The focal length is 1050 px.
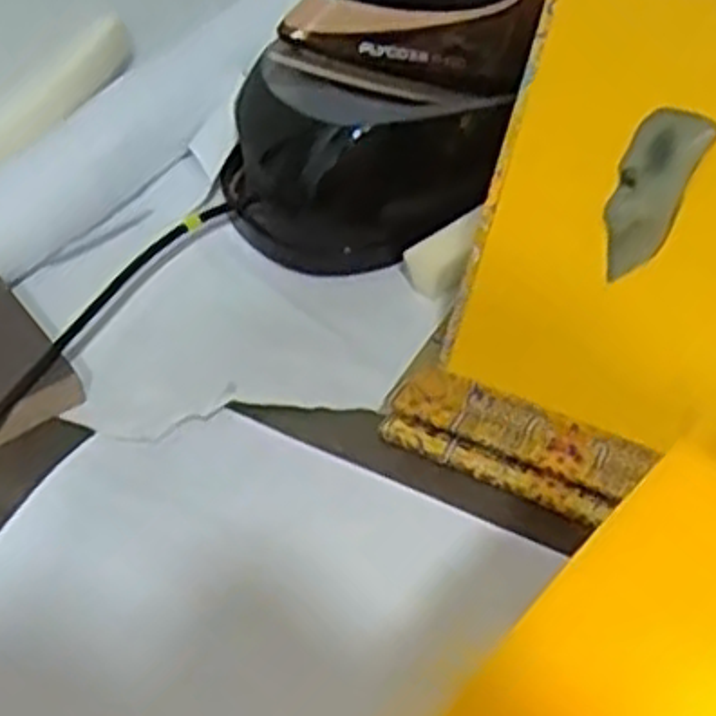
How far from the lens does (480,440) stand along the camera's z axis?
52.8 centimetres

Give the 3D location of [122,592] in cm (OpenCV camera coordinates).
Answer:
(-11.6, 11.5, 50.8)

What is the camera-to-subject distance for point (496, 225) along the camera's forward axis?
51.1 centimetres

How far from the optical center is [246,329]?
638mm

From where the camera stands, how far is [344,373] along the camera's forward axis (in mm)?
616

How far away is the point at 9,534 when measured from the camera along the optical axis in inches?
20.80

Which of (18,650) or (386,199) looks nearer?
(18,650)

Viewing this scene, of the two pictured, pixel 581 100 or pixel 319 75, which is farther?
pixel 319 75

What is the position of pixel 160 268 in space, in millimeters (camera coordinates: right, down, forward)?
(-123, -55, 656)

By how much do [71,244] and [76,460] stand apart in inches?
7.08

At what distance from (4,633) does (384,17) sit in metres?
0.390

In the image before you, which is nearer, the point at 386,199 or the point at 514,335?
the point at 514,335

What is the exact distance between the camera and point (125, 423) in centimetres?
57.0

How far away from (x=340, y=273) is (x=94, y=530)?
22.7cm

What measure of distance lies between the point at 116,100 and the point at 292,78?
0.131m

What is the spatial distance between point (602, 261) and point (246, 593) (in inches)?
9.17

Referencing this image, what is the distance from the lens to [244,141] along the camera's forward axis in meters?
0.669

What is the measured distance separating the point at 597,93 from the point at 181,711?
1.116ft

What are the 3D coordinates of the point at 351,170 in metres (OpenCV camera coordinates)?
(-0.004, -0.111, 0.634)

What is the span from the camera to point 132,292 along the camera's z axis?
647 millimetres

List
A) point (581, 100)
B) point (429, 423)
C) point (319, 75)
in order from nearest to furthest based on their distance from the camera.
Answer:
point (581, 100), point (429, 423), point (319, 75)

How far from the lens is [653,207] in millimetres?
478

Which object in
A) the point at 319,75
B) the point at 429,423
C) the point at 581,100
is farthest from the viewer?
the point at 319,75
